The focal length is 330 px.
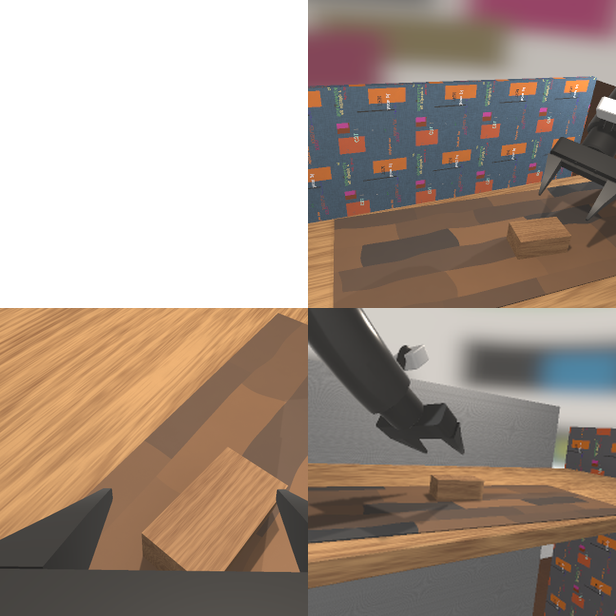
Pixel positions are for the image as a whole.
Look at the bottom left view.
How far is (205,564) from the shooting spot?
0.182m

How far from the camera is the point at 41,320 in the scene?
0.397m

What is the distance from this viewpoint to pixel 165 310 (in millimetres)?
421

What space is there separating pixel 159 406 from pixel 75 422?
0.079 meters

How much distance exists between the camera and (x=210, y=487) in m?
0.212

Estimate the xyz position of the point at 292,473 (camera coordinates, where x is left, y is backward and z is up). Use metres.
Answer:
(-0.117, -0.264, -0.010)

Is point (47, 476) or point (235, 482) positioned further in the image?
point (47, 476)

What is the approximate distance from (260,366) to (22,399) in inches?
9.69

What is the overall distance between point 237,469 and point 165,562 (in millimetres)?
79

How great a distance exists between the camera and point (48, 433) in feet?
0.956

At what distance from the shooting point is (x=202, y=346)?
37.5 centimetres

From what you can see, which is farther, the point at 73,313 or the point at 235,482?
the point at 73,313

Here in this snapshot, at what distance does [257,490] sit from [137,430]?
0.417 ft

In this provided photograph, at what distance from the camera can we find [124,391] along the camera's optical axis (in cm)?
32.5

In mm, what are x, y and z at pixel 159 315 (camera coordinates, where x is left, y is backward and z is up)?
(-8, -413, 185)

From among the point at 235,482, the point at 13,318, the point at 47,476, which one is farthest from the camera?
the point at 13,318

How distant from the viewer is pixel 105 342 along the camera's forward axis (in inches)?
14.75

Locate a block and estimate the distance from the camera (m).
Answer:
[212, 517], 0.199 m
